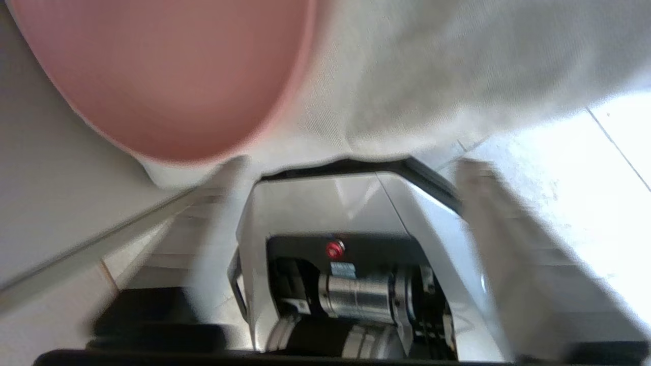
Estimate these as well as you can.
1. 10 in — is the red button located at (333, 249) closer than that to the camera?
no
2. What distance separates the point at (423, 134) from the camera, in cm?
approx. 16.4 cm
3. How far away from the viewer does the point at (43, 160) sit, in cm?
approx. 22.9 cm
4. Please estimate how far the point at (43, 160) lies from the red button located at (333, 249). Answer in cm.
approx. 35.9 cm
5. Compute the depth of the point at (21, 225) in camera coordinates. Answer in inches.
approx. 8.4 in
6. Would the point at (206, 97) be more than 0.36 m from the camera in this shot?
no
